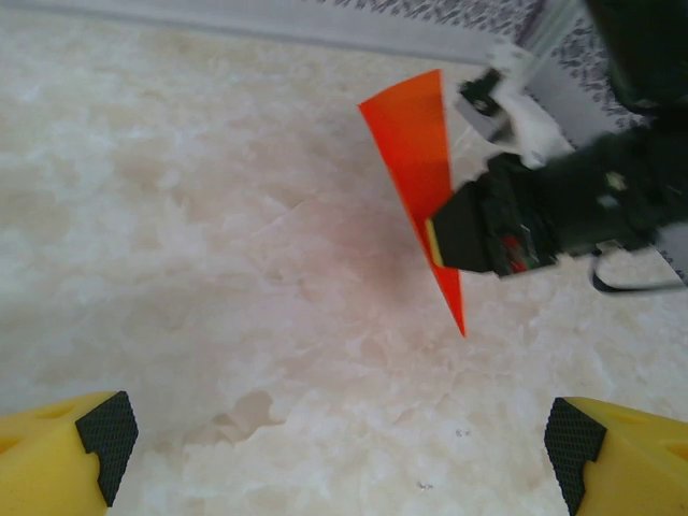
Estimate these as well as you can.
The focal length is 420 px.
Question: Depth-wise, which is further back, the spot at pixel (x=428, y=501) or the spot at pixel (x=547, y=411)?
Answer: The spot at pixel (x=547, y=411).

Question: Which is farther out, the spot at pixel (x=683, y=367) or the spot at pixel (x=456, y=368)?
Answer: The spot at pixel (x=683, y=367).

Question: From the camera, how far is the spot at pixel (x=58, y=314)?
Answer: 27 cm.

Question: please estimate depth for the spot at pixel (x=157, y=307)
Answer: 29 cm.

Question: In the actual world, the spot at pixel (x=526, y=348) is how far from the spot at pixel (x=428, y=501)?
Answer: 17 cm.

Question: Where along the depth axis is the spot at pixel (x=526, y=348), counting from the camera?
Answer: 39 cm.

